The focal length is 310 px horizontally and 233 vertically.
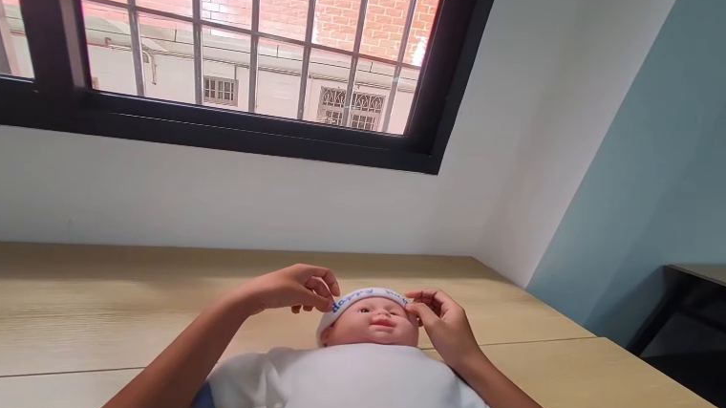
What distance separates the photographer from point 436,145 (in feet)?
2.426

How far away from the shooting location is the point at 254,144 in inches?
26.67

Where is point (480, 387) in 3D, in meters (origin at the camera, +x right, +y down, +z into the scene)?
(0.115, 0.239, 0.282)

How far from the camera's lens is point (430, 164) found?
0.759 metres

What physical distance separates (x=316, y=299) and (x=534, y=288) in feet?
1.922

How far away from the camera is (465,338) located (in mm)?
316

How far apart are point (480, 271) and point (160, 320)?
25.74 inches

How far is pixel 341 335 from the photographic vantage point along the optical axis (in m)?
0.310

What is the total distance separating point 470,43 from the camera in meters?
0.678

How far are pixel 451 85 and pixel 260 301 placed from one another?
0.684m

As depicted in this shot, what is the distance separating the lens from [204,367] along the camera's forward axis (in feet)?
0.802

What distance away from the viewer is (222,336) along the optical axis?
0.258 meters

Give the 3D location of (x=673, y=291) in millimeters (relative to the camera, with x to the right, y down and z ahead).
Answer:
(1150, 432, 1097)

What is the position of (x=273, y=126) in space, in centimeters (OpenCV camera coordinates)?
(-18.1, -20.8, 66.2)

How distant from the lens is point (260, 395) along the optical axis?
0.245 meters

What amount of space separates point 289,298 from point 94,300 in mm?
381
